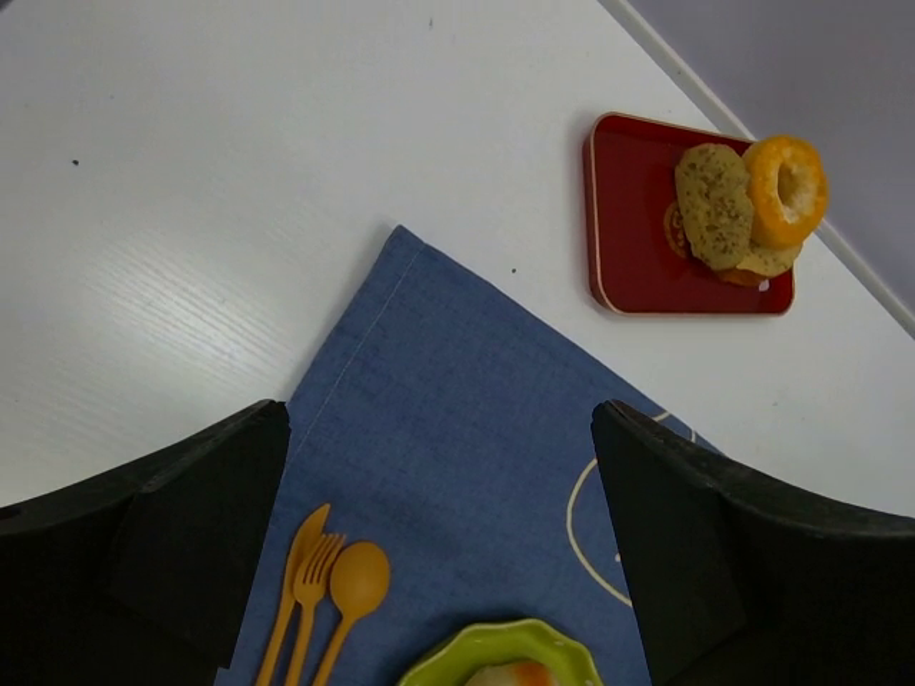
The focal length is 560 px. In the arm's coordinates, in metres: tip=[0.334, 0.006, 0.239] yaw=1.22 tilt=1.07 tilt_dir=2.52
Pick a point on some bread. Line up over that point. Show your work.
Bread: at (709, 175)
Where the gripper would land: (300, 417)
Gap right in the image ≈ 0.318 m
Gap up in the image ≈ 0.197 m
Image right, in the arm's axes = (cos(yaw), sin(yaw)) = (cos(1.22), sin(1.22)) = (0.344, 0.939)
Image up, in the arm's axes = (-sin(yaw), cos(yaw)) = (-0.939, 0.344)
Move = gap right · image right + gap up · image up = 0.318 · (0.344, 0.939) + 0.197 · (-0.939, 0.344) = (-0.076, 0.366) m
Target = tip + move = (0.334, 0.006) + (-0.076, 0.366) = (0.258, 0.372) m
Distance to move = √((-0.076)² + 0.366²) = 0.374 m
Lined up before the move (within 0.02 m)? 0.374 ≥ 0.02, so no
